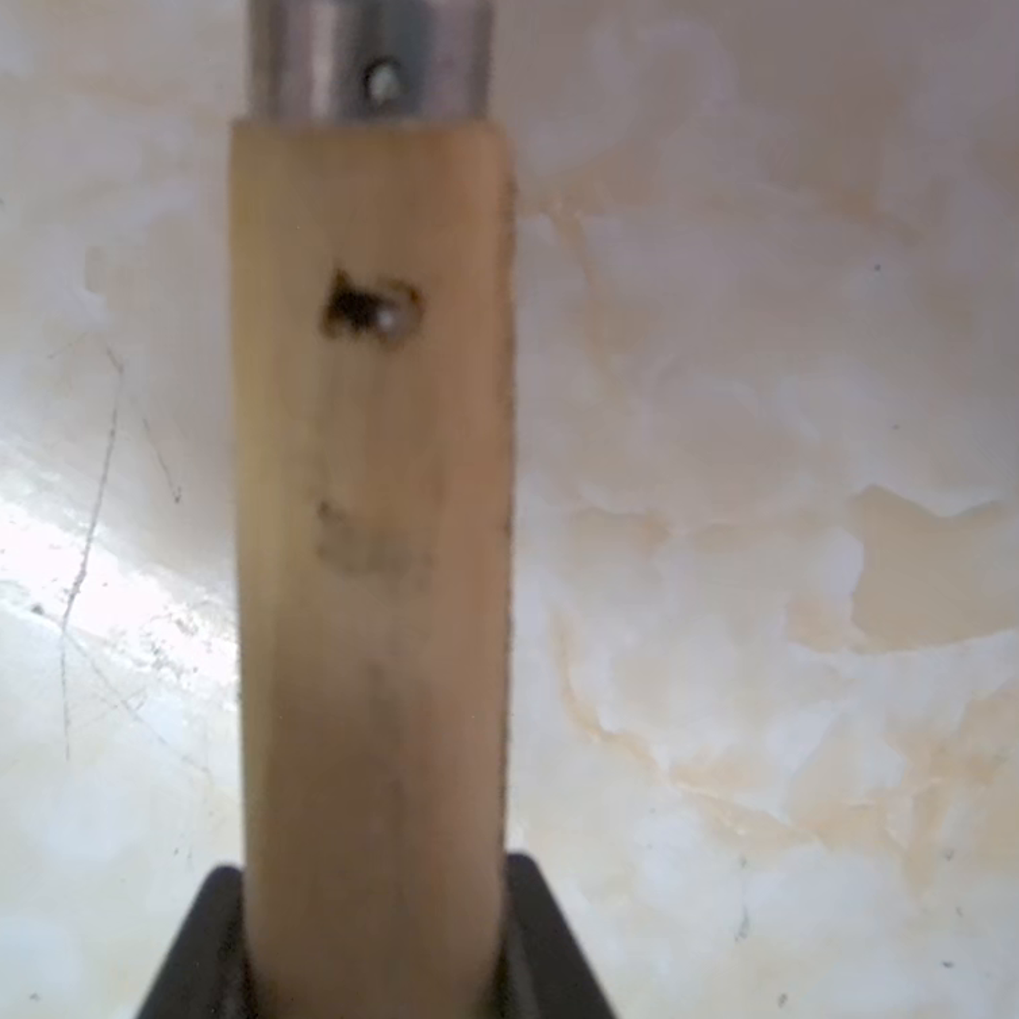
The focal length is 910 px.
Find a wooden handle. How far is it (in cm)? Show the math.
Position in the image: (396, 545)
Edges: (242, 682), (506, 680)
Size in pixels = √((506 − 242)² + (682 − 680)²) = 264 px
Physical size ≈ 2.1 cm
Depth = focal length × physical size / size in pixels = 910 × 2.1 / 264 = 7.2 cm
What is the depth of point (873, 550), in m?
0.16
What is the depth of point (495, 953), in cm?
7.9
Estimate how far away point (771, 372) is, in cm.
15.3
